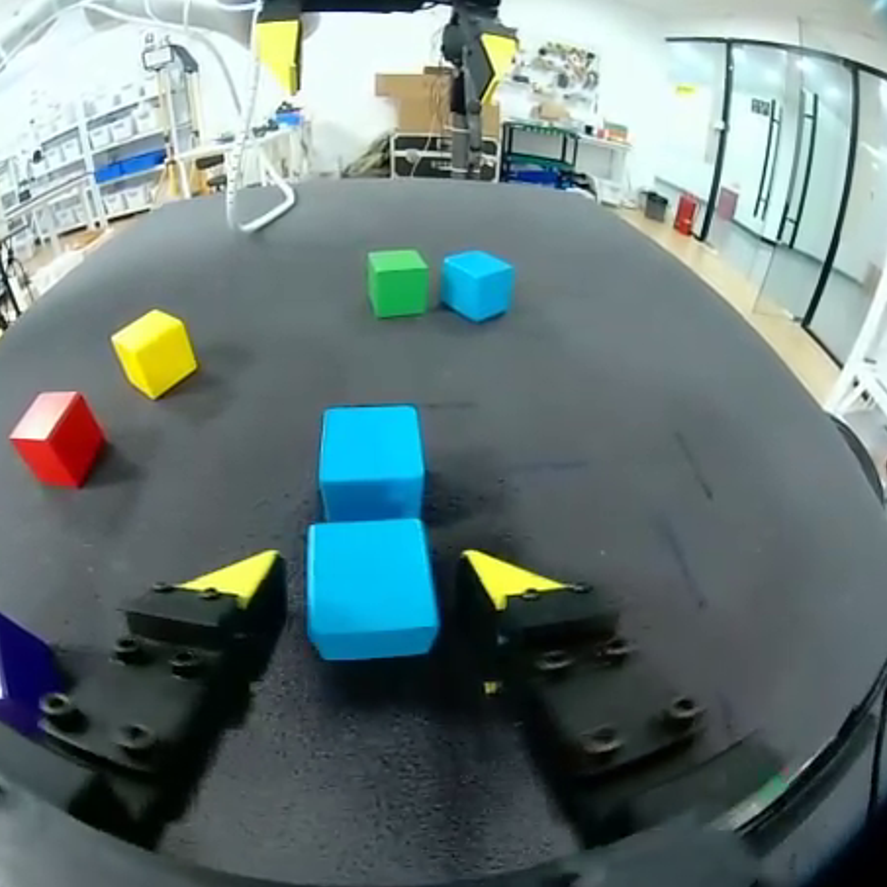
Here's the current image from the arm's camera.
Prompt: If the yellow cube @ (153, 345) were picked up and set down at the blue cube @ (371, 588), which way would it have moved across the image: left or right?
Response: Right

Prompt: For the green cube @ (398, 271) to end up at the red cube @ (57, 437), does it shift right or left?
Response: Left

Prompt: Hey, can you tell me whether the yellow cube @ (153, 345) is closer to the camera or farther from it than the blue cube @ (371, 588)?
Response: Farther

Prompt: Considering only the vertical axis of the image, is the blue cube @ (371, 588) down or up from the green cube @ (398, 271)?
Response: Down

